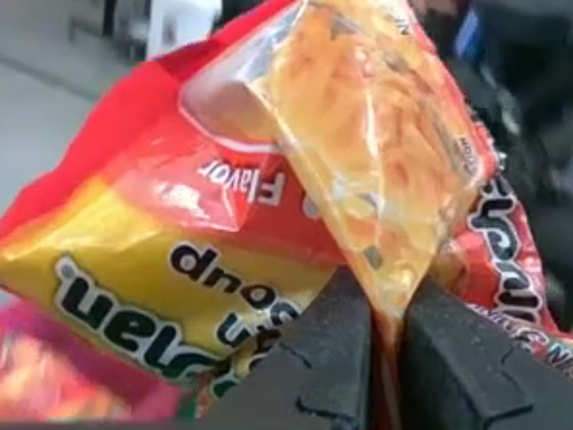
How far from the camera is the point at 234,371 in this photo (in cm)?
11.7

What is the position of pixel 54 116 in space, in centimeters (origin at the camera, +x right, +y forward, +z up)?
(-109.8, 301.5, 47.2)

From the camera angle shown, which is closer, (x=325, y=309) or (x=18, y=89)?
(x=325, y=309)

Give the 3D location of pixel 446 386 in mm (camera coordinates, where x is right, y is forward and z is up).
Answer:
(18, 70, -19)

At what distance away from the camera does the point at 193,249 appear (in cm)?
11.1

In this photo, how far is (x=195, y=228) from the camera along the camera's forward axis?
11.1 cm

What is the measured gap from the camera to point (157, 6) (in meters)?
3.667

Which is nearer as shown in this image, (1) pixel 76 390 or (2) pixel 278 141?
(2) pixel 278 141

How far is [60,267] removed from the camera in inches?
4.55

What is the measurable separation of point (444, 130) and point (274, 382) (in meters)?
0.066

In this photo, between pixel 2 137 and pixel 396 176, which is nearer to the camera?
pixel 396 176

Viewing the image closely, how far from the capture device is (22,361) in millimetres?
386

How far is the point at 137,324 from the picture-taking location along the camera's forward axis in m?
0.117

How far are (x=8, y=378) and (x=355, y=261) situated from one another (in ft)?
1.122

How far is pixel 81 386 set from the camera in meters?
0.392

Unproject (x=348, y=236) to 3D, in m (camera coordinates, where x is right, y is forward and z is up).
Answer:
(0.009, 0.094, -0.003)

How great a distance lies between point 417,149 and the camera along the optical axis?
0.355 ft

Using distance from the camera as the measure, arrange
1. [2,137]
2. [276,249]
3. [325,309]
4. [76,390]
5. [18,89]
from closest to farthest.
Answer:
[325,309], [276,249], [76,390], [2,137], [18,89]

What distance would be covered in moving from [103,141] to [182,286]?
3.4 cm

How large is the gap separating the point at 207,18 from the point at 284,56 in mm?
3664

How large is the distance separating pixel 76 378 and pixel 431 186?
344 mm

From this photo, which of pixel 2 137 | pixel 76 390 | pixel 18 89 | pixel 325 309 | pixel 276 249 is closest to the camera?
pixel 325 309
